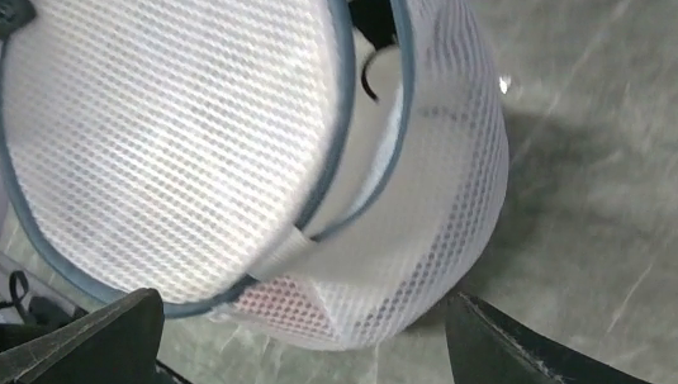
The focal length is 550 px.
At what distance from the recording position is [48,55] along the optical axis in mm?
225

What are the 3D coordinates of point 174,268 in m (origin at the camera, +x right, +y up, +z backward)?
(-0.060, -0.028, -0.196)

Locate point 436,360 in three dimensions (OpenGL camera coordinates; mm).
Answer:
(48, -83, -265)

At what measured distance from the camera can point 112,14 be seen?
0.216 metres

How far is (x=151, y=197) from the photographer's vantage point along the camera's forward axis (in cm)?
20.7

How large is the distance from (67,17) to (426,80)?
0.474 ft

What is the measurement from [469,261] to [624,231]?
6.3cm

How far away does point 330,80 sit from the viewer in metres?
0.174

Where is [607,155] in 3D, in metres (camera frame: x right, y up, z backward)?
(0.115, 0.015, -0.239)

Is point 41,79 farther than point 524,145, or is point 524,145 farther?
point 524,145

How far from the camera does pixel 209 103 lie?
0.199 m

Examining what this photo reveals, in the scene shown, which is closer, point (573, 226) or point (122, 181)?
point (122, 181)

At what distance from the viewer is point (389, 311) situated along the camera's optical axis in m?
0.237

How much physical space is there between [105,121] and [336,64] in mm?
104

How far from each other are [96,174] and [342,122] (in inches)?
4.26

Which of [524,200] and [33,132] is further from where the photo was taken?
[524,200]

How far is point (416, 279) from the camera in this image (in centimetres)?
23.0

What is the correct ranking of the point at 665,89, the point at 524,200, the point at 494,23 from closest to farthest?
the point at 665,89 → the point at 524,200 → the point at 494,23

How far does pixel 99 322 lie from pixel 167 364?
12.38 inches

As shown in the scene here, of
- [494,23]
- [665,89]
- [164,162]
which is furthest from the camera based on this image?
[494,23]

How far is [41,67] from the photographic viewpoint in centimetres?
22.6

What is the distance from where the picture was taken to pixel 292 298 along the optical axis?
0.809 feet

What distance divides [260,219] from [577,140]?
5.91 inches
